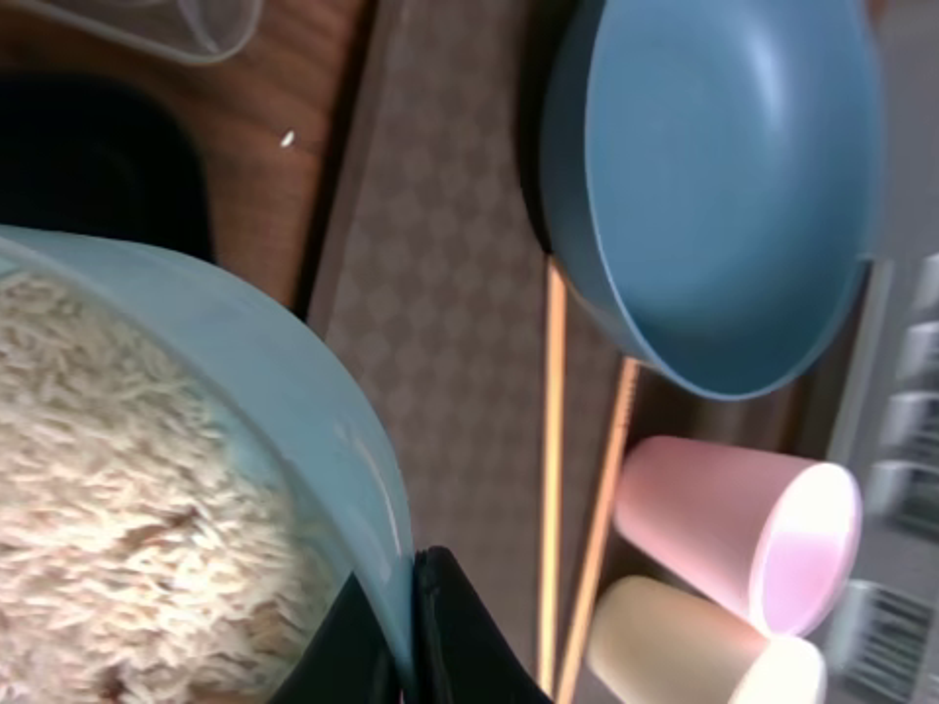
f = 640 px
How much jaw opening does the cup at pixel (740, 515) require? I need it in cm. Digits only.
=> 6.6
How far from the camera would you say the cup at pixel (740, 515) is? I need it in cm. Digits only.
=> 25.4
